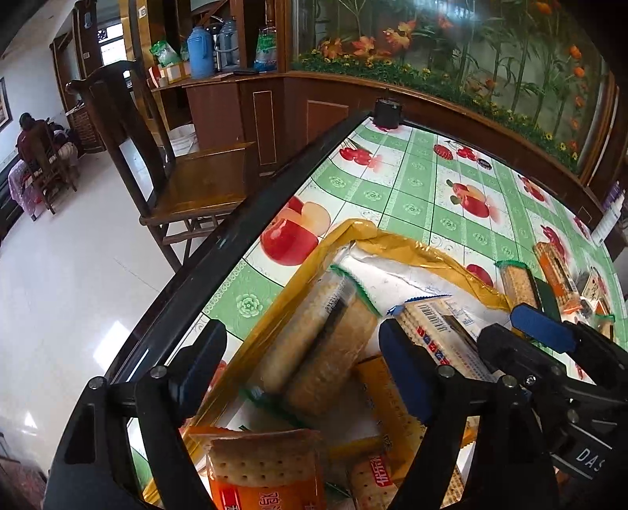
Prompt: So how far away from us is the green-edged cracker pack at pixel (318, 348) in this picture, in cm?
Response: Roughly 14 cm from the viewpoint.

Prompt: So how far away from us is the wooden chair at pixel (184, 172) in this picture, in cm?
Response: Roughly 82 cm from the viewpoint.

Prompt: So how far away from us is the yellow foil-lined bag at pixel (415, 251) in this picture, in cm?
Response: Roughly 18 cm from the viewpoint.

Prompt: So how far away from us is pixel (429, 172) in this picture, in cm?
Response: Roughly 33 cm from the viewpoint.

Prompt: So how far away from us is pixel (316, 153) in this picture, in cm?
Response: Roughly 33 cm from the viewpoint.

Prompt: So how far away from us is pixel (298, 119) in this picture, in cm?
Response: Roughly 119 cm from the viewpoint.

